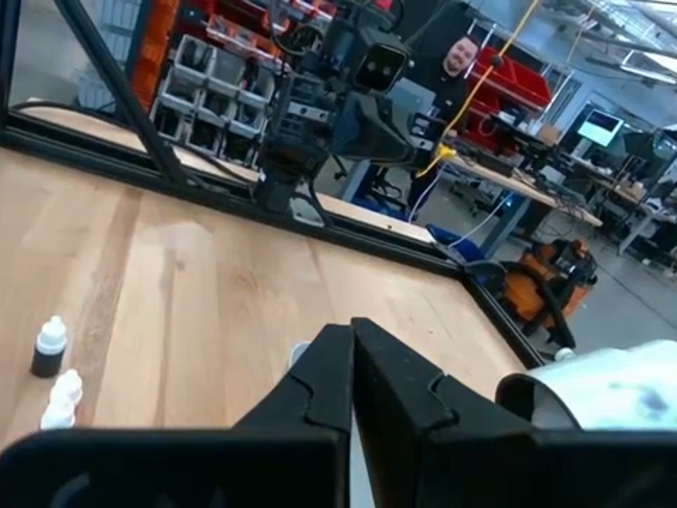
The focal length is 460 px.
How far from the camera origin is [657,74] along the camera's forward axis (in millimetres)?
4819

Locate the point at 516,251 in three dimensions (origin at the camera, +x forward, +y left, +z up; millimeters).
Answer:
(3584, -1348, 16)

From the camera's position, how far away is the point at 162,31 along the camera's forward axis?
6.689ft

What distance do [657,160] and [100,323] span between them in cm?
517.3

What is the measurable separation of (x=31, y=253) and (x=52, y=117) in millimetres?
292

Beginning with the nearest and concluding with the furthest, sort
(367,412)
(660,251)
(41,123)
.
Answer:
(367,412) < (41,123) < (660,251)

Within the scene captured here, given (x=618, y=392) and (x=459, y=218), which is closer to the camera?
(x=618, y=392)

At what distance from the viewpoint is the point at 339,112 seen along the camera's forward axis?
0.42m

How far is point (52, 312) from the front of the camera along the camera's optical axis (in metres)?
0.35

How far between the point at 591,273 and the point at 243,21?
239.7 centimetres

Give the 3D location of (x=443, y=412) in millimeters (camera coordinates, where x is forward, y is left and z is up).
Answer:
(64, -14, -22)

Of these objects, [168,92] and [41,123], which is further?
[168,92]

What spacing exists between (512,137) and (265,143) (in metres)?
3.87

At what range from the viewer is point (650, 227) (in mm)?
4745

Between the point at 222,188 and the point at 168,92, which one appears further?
the point at 168,92

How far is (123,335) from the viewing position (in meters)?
0.37

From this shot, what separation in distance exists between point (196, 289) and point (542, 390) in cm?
33.3

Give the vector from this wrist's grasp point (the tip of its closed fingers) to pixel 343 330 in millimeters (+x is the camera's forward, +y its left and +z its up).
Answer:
(-12, 2, 3)

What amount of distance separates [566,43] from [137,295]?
5604mm

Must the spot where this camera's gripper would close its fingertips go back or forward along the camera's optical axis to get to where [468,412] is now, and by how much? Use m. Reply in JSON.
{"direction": "back", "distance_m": 0.046}

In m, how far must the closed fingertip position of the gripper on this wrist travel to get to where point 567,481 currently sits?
0.07

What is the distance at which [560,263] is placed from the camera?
2814 millimetres

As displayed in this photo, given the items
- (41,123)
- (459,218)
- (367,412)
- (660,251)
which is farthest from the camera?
(660,251)

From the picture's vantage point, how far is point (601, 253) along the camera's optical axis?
493.3 centimetres

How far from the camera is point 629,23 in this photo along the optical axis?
4.74m

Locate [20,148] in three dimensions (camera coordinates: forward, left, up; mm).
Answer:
(511, 375, 124)

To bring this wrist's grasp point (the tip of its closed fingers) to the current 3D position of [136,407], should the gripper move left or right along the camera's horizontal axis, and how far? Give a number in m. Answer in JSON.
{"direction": "left", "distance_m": 0.149}
